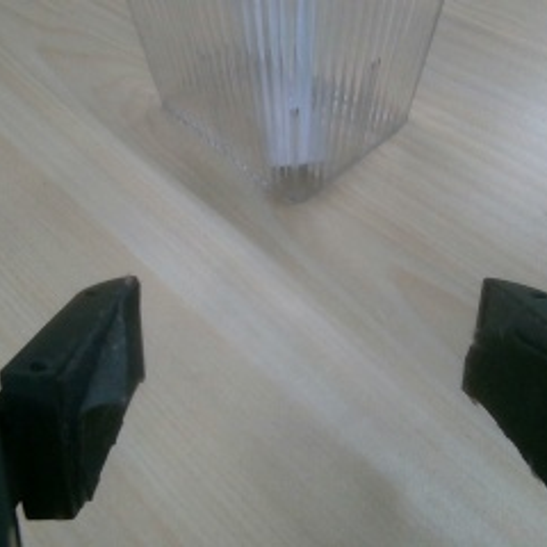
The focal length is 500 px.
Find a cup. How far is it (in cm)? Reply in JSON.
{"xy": [288, 78], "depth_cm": 15.7}
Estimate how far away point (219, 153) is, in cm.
23.1
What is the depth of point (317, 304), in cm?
19.0
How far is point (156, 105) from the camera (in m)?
0.251
